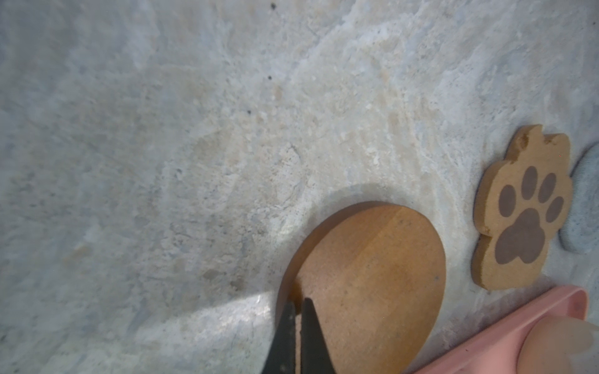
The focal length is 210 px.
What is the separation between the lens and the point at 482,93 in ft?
0.443

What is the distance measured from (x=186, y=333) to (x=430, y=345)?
17.0 centimetres

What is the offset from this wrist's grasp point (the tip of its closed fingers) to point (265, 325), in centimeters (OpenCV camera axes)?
(-1.4, 1.2, 1.2)

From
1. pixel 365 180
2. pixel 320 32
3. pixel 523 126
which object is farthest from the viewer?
pixel 523 126

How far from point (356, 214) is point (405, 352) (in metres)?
0.096

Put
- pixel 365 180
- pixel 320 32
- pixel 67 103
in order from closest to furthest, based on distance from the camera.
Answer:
pixel 67 103 → pixel 320 32 → pixel 365 180

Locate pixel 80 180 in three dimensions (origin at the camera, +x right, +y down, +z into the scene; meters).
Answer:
(-0.076, -0.004, 0.074)

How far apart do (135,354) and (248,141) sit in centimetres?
9.7

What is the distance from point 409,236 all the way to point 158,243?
0.404 feet

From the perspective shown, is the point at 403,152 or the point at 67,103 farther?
the point at 403,152

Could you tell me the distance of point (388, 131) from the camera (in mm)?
115

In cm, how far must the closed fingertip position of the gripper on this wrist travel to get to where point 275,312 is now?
1.5

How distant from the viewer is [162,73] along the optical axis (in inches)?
3.05

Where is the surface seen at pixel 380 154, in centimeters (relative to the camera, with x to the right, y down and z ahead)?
(4.7, -1.9, 11.6)

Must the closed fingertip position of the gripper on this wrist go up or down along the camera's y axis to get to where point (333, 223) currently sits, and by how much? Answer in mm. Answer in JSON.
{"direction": "up", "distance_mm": 36}

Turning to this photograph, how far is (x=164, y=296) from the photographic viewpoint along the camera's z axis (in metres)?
0.089

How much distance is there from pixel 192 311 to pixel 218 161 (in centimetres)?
6.3

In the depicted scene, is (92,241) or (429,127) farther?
(429,127)

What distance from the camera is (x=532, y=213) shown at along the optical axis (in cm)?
16.4

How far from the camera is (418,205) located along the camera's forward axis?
131 millimetres

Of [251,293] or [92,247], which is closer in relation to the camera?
[92,247]

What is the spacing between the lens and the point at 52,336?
0.257 ft

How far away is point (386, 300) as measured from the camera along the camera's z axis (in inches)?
4.64

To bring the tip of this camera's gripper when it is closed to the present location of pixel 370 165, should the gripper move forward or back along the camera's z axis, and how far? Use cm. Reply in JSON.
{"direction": "forward", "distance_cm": 2.1}

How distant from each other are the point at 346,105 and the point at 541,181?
0.584ft

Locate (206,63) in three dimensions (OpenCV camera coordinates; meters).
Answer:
(-0.034, -0.047, 0.082)

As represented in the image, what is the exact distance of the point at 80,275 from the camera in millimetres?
79
